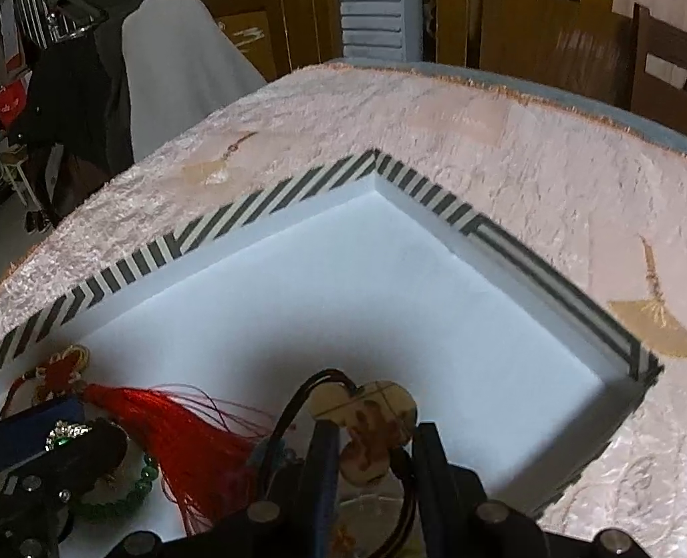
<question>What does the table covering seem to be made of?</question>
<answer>It seems to be made of fabric.</answer>
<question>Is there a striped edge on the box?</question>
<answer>Yes, dark and light stripes.</answer>
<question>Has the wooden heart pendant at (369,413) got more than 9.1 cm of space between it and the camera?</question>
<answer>Yes.</answer>
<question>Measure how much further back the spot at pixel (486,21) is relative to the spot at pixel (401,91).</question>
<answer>33.7 cm.</answer>
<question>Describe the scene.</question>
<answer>A shallow white box with a striped rim sits on a table with a pale pink patterned covering. Inside are a red tassel, green beads and a light-coloured pendant on a dark cord, with black gripper fingers in front. Wooden furniture and a grey cloth are visible in the background.</answer>
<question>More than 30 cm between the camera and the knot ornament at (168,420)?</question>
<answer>No.</answer>
